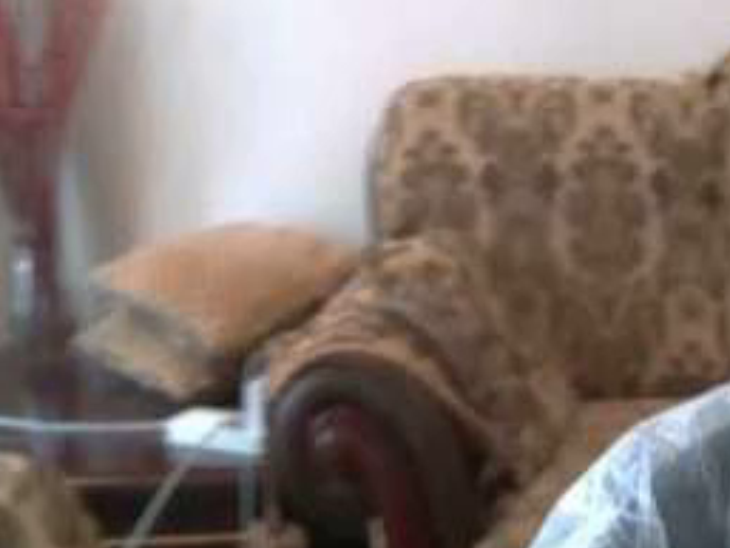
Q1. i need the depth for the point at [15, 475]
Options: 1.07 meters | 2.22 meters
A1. 1.07 meters

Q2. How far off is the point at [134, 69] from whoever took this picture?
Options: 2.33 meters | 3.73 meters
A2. 2.33 meters

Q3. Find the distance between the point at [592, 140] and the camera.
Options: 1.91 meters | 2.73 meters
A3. 1.91 meters

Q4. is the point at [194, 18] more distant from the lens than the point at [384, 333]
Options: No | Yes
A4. Yes

